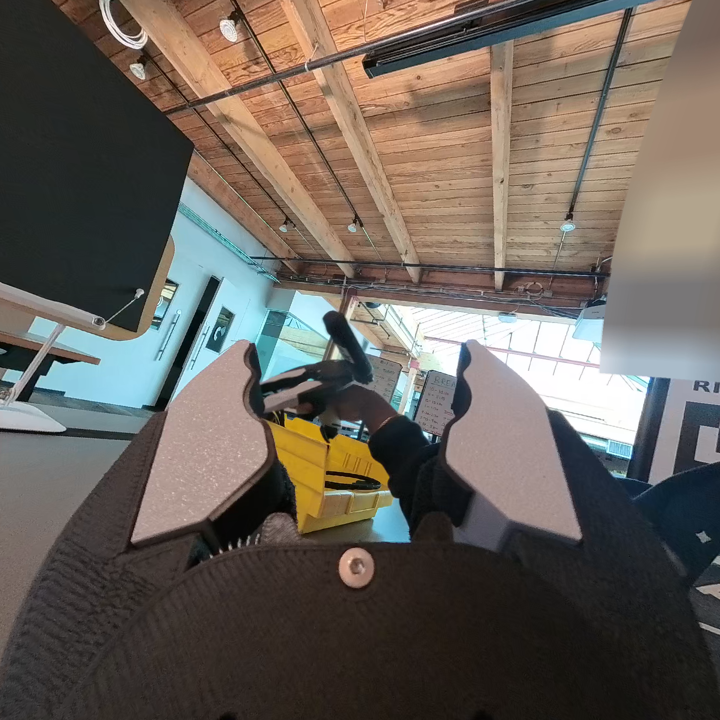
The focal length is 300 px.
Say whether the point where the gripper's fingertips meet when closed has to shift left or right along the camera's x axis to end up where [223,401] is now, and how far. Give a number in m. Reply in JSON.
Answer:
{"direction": "left", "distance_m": 0.040}

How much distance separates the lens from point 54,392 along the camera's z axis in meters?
3.690

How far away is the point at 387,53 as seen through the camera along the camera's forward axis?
1.895 meters

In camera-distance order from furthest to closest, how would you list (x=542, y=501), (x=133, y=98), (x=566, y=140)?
(x=566, y=140), (x=133, y=98), (x=542, y=501)

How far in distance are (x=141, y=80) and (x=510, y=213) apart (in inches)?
161.85

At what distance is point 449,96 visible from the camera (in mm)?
2391

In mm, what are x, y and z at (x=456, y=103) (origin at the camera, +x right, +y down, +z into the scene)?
(771, -2057, 2421)

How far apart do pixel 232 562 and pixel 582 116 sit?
10.863 feet

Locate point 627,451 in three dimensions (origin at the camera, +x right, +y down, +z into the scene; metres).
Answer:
(3.840, 1.314, 4.329)

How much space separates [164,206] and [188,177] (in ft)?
16.273

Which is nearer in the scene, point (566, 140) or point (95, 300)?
point (95, 300)

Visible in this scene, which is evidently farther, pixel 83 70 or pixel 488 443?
pixel 83 70

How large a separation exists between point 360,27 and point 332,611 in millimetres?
3184

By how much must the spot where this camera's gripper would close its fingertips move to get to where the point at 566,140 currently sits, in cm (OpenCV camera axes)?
(166.1, -175.7, 228.7)

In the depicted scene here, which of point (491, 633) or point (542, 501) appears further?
point (542, 501)

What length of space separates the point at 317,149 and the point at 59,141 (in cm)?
349.0

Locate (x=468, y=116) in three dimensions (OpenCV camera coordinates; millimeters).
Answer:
(890, -2003, 2484)

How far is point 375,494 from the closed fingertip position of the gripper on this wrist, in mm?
360

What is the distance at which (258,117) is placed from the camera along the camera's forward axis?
312.7 centimetres

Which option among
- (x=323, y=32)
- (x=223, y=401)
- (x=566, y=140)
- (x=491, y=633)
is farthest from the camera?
(x=566, y=140)

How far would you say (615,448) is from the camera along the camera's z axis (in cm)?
442.9

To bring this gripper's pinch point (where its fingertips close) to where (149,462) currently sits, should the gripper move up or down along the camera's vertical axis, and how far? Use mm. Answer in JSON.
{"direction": "down", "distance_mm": 34}

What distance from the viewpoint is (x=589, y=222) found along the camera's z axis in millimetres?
3074

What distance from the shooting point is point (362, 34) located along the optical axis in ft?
7.128

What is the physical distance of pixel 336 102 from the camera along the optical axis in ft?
8.003

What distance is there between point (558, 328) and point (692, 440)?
202.34 inches

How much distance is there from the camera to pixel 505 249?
12.759ft
